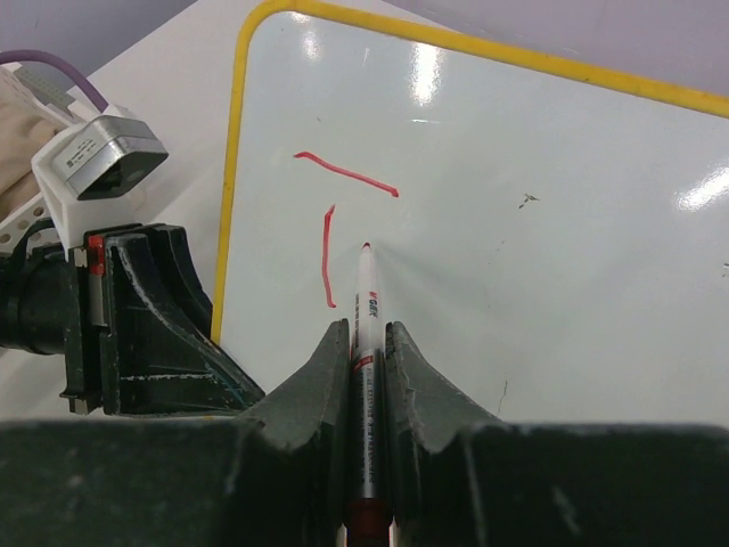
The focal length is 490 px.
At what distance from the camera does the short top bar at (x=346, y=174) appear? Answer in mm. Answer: approx. 215 mm
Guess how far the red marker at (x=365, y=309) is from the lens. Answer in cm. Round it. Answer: approx. 14 cm
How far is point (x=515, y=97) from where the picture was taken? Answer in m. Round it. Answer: approx. 0.18 m
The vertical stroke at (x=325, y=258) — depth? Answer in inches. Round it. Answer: approx. 9 in
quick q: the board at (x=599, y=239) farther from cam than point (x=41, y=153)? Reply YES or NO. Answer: NO
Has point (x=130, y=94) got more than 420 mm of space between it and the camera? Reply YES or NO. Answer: YES
